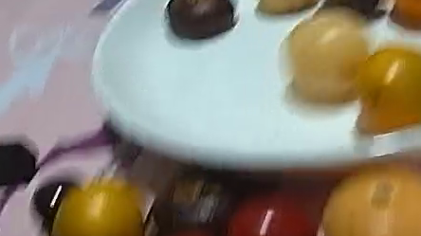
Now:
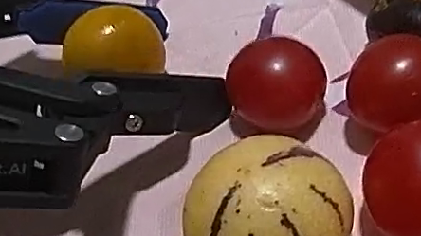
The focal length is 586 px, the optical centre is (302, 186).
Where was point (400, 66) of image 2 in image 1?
out of view
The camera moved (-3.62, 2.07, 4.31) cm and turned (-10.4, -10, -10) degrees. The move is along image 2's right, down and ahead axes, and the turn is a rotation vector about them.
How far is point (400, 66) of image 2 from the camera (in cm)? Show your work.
Same point in image 1: out of view, so can't triangulate
Depth ≈ 15.4 cm
